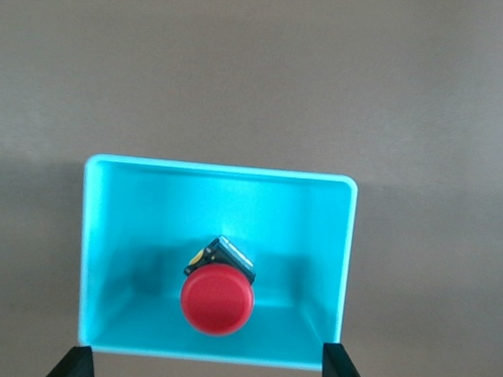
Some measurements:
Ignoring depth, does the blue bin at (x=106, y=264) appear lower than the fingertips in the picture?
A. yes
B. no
B.
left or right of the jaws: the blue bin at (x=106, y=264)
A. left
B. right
A.
